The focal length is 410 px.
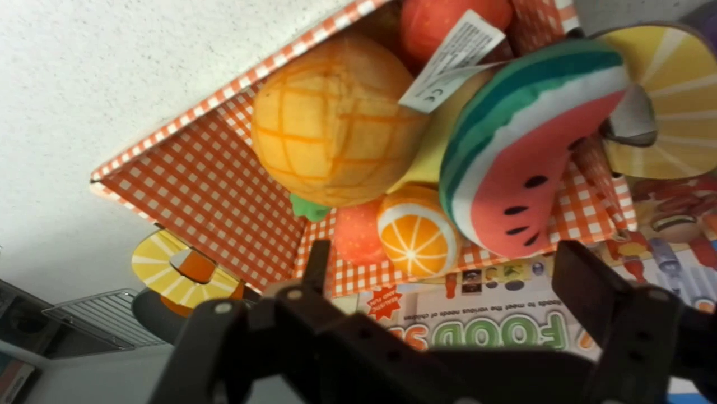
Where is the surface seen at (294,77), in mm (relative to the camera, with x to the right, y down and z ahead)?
(-27, -52, 170)

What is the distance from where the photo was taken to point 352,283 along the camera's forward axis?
307 millimetres

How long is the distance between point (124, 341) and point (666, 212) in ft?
2.791

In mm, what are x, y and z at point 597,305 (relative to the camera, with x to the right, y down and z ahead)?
(75, 32, 130)

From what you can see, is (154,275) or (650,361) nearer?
(650,361)

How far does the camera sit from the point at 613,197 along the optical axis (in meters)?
0.216

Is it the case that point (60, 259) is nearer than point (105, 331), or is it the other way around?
point (60, 259)

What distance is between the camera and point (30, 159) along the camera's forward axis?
403 millimetres

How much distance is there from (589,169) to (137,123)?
0.342 metres

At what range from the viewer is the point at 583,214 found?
234 mm

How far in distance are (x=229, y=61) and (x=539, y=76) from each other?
0.223 meters

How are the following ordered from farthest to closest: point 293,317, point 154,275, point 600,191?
point 154,275, point 600,191, point 293,317

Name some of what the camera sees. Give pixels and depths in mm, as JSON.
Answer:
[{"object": "watermelon slice", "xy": [529, 152], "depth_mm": 155}, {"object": "plush orange", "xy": [419, 231], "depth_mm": 234}]

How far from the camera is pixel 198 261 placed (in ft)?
0.957

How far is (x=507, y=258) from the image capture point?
25.5cm

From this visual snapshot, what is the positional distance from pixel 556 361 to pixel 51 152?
45.9 cm

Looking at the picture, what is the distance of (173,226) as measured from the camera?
26.4 cm

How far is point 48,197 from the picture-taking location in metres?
0.449
